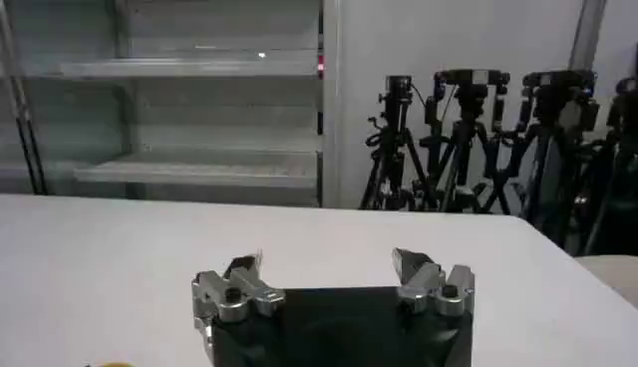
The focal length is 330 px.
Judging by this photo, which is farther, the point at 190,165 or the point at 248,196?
the point at 248,196

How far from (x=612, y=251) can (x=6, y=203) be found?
163.9 cm

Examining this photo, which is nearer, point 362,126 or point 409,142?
point 409,142

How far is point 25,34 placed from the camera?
1.021m

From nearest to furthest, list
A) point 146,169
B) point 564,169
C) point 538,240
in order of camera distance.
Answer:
1. point 538,240
2. point 564,169
3. point 146,169

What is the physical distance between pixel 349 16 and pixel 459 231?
3.966 ft

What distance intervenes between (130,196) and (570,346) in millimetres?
1664

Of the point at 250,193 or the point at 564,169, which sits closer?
the point at 564,169

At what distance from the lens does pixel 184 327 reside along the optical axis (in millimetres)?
327

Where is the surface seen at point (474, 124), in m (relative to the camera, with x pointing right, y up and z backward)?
(0.532, 0.231, -1.157)

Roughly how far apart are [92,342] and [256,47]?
1.327 m

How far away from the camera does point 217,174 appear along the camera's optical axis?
1141 millimetres

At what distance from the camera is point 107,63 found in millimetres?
1087

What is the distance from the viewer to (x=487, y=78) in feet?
3.682

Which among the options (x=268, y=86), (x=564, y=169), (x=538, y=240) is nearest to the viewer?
(x=538, y=240)

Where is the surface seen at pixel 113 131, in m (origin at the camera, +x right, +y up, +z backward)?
(-0.915, 0.256, -1.428)

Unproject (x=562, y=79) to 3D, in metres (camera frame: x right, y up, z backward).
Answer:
(0.778, 0.358, -1.059)

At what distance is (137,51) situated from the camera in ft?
4.690

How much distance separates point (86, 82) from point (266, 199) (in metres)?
0.847

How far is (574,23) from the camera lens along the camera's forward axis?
4.621ft

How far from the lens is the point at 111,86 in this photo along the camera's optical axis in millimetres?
1398

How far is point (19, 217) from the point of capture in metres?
0.595

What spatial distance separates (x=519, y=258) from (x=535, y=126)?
0.901 meters
